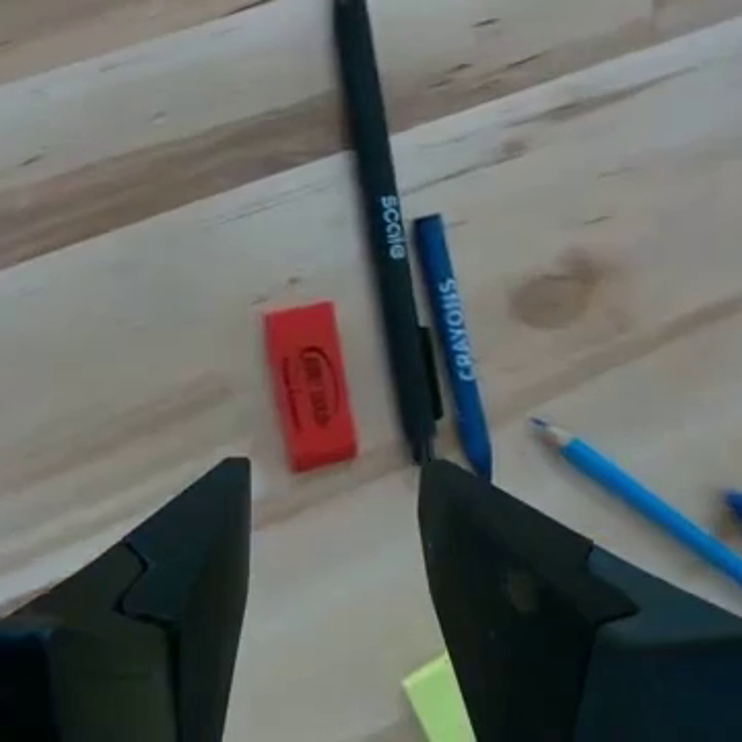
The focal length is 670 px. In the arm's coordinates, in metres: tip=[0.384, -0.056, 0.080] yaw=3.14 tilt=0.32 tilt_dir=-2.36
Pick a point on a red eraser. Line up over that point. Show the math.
Red eraser: at (312, 386)
Going straight down, the gripper lands at: (250, 405)
Offset right in the picture ≈ 0.018 m
Offset up in the picture ≈ 0.005 m
Picture right, in the arm's axes = (cos(yaw), sin(yaw)) = (cos(3.14), sin(3.14)) = (-1.000, 0.002)
Picture up, in the arm's axes = (-sin(yaw), cos(yaw)) = (-0.002, -1.000)
Move = offset right × picture right + offset up × picture up = 0.018 × (-1.000, 0.002) + 0.005 × (-0.002, -1.000) = (-0.018, -0.005) m
Target = tip + move = (0.384, -0.056) + (-0.018, -0.005) = (0.366, -0.061) m
Distance to move = √((-0.018)² + (-0.005)²) = 0.019 m
Lined up before the move (within 0.02 m)? 0.019 < 0.02, so yes
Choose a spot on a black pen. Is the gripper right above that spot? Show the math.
Black pen: at (372, 207)
Going straight down, the gripper lands at: (250, 405)
Offset right in the picture ≈ 0.036 m
Offset up in the picture ≈ 0.057 m
Picture right, in the arm's axes = (cos(yaw), sin(yaw)) = (cos(3.14), sin(3.14)) = (-1.000, 0.002)
Picture up, in the arm's axes = (-sin(yaw), cos(yaw)) = (-0.002, -1.000)
Move = offset right × picture right + offset up × picture up = 0.036 × (-1.000, 0.002) + 0.057 × (-0.002, -1.000) = (-0.036, -0.057) m
Target = tip + move = (0.384, -0.056) + (-0.036, -0.057) = (0.348, -0.113) m
Distance to move = √((-0.036)² + (-0.057)²) = 0.067 m
Lined up (within 0.02 m)? 0.067 ≥ 0.02, so no
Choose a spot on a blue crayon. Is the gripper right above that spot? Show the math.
Blue crayon: at (450, 345)
Going straight down, the gripper lands at: (250, 405)
Offset right in the picture ≈ 0.061 m
Offset up in the picture ≈ 0.016 m
Picture right, in the arm's axes = (cos(yaw), sin(yaw)) = (cos(3.14), sin(3.14)) = (-1.000, 0.002)
Picture up, in the arm's axes = (-sin(yaw), cos(yaw)) = (-0.002, -1.000)
Move = offset right × picture right + offset up × picture up = 0.061 × (-1.000, 0.002) + 0.016 × (-0.002, -1.000) = (-0.061, -0.016) m
Target = tip + move = (0.384, -0.056) + (-0.061, -0.016) = (0.323, -0.072) m
Distance to move = √((-0.061)² + (-0.016)²) = 0.063 m
Lined up (within 0.02 m)? 0.063 ≥ 0.02, so no
